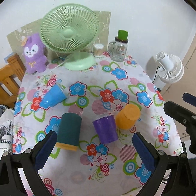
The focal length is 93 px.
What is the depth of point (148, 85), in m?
0.405
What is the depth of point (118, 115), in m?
0.281
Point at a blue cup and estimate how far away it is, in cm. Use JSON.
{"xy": [54, 97], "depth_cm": 29.7}
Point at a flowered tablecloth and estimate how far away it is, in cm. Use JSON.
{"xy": [93, 84], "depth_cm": 39.1}
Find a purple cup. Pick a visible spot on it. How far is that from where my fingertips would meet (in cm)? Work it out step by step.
Where the fingertips would meet: at (93, 129), depth ≈ 13.1 cm
Purple cup: at (106, 129), depth ≈ 24.1 cm
Ahead = object depth - fingertip depth = 24.1 - 13.1 = 11.0 cm
Right of the fingertips ≈ 3.3 cm
Down from the fingertips ≈ 3.2 cm
Total distance = √(ahead² + right² + down²) = √(11.0² + 3.3² + 3.2²) = 11.9 cm
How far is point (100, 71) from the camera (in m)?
0.436
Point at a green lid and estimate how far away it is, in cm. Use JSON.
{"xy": [123, 35], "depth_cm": 34.7}
